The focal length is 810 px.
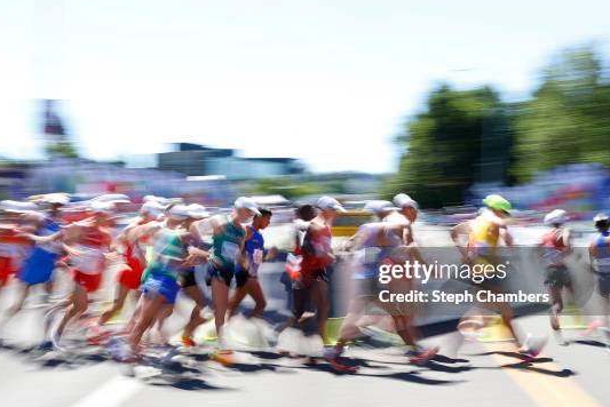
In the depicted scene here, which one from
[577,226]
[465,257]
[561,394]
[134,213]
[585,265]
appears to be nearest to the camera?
[561,394]

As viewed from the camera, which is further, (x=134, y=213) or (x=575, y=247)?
(x=134, y=213)

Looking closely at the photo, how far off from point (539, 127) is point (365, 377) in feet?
172

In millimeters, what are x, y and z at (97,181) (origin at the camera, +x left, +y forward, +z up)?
(11024, 43180, 1187)

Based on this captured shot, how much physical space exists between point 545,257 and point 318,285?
3.26m

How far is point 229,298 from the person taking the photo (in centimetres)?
985

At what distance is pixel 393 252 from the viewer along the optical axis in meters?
8.94

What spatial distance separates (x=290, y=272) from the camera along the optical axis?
974 centimetres

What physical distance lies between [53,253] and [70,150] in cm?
5618

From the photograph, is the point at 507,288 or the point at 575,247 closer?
the point at 507,288

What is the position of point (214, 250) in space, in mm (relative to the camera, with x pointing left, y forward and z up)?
(1026, 9215, -539)

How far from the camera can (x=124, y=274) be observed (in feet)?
32.6

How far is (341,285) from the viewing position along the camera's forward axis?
1008cm

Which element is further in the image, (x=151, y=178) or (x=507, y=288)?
(x=151, y=178)

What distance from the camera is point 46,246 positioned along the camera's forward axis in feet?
33.8

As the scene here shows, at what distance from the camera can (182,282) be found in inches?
370

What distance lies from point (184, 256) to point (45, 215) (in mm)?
3776

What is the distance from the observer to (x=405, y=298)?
9.03m

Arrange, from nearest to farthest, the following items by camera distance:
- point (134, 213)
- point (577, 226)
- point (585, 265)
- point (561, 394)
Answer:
point (561, 394), point (585, 265), point (577, 226), point (134, 213)

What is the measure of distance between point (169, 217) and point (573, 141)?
168 feet

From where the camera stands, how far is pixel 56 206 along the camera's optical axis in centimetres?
1138

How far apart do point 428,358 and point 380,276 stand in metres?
1.04

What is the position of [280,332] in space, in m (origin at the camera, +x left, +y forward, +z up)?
(0.29, 9.83, -1.56)
